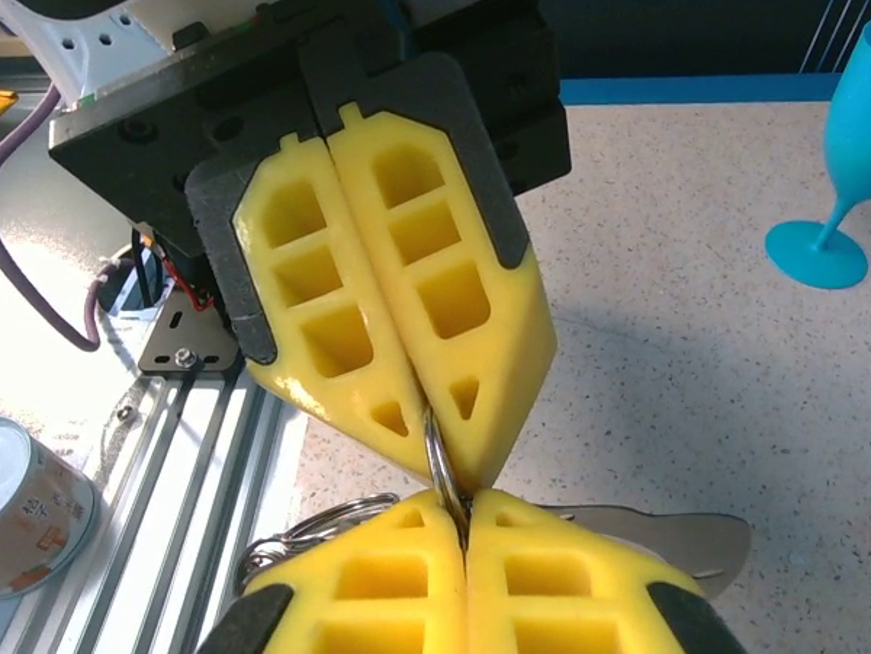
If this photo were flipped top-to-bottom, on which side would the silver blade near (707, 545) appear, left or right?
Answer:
right
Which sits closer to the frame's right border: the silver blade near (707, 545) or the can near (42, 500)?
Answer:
the silver blade
